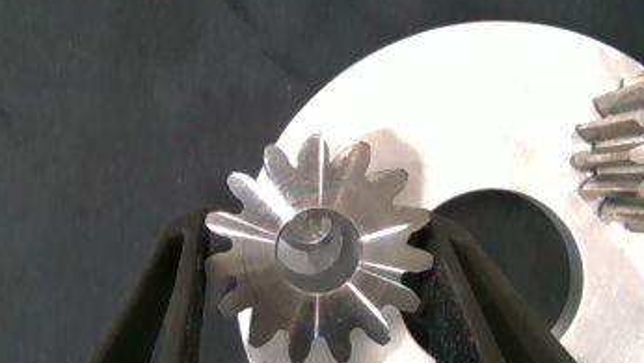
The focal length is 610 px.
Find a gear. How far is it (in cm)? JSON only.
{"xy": [321, 257], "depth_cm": 11.0}
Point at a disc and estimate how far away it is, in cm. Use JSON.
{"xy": [466, 101], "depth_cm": 15.7}
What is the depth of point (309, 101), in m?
0.157
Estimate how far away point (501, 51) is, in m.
0.156
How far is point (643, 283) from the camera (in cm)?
16.0
